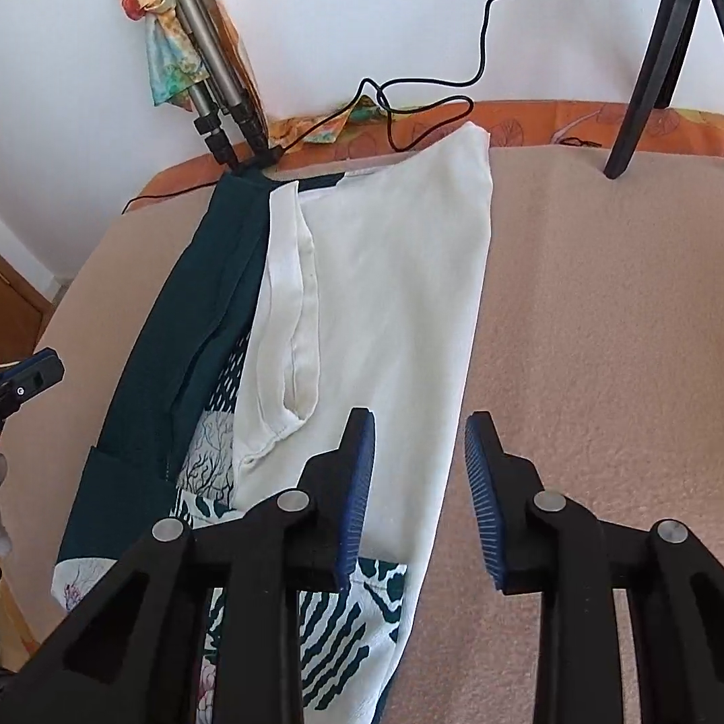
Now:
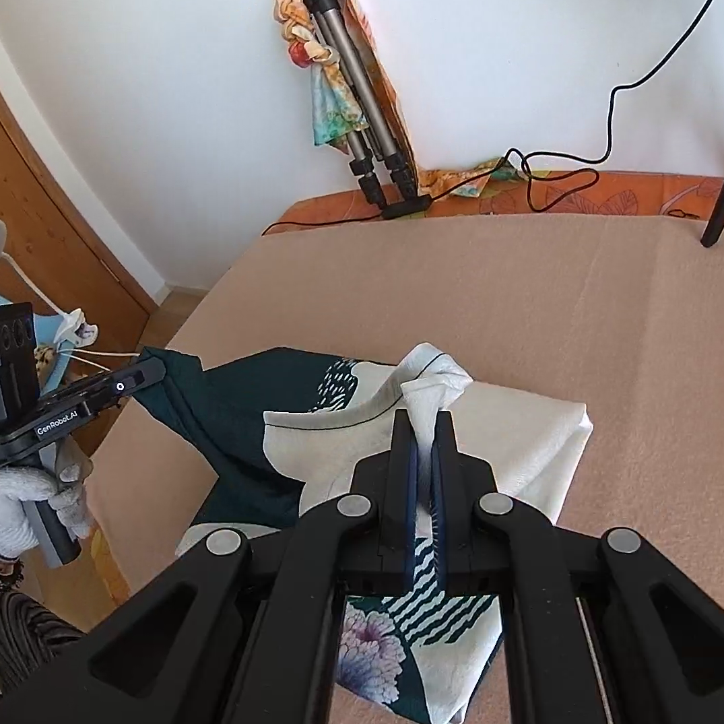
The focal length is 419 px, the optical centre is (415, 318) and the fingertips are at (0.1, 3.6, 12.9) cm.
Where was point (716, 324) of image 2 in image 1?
[632, 271]
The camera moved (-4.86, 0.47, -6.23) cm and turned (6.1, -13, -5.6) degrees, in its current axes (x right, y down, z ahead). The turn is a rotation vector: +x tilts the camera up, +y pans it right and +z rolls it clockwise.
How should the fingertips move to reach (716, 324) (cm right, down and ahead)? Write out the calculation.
Same point in image 1: (632, 271)
Lens distortion: too large to triangulate
Depth by eye ≈ 24.7 cm
Right of the camera ≈ 22.0 cm
Down from the camera ≈ 0.5 cm
From the fingertips = (right, down, depth) − fingertips = (22.0, 0.5, 24.7) − (0.1, 3.6, 12.9) = (21.9, -3.1, 11.8) cm
Is that point where the fingertips would close? no
